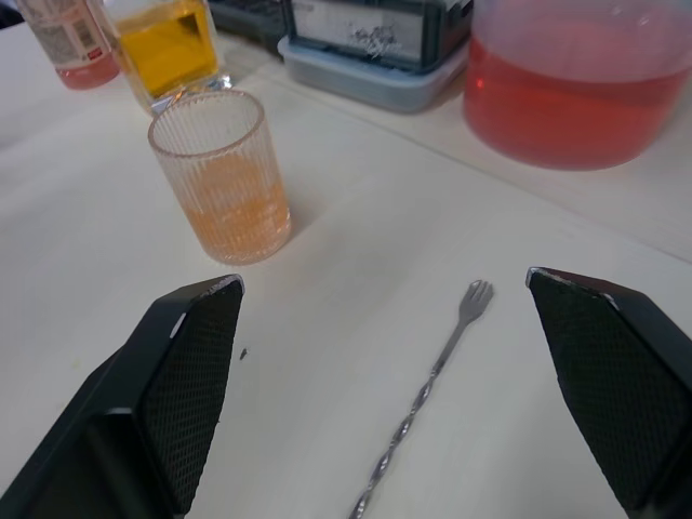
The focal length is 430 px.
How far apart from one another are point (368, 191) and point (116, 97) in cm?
31.2

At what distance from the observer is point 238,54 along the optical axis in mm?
493

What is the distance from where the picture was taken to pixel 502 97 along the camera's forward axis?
1.024 ft

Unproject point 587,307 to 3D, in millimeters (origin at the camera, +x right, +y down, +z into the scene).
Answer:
(45, 10, 79)

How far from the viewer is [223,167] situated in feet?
0.77

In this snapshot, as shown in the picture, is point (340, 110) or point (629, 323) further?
point (340, 110)

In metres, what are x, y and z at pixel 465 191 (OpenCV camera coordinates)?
(0.091, -0.049, 0.324)

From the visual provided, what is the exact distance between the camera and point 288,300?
10.74 inches

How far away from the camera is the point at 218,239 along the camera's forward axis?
27.2cm

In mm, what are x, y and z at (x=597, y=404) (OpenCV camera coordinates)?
(46, 27, 77)

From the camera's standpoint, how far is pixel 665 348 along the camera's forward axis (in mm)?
63

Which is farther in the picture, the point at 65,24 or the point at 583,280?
the point at 65,24

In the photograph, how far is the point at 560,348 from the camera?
0.09 metres

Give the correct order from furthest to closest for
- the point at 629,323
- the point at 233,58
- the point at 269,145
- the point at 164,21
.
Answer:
1. the point at 233,58
2. the point at 164,21
3. the point at 269,145
4. the point at 629,323

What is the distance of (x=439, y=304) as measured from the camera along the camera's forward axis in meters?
0.26

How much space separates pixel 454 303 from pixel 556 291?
0.560 ft

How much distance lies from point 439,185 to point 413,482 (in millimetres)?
212

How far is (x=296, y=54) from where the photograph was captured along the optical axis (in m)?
0.42

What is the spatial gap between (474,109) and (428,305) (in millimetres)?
175

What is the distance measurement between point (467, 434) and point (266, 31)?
43.4cm

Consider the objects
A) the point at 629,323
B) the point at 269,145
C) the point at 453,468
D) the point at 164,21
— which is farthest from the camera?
the point at 164,21

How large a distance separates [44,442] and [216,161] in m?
0.19

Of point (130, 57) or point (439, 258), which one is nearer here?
point (439, 258)
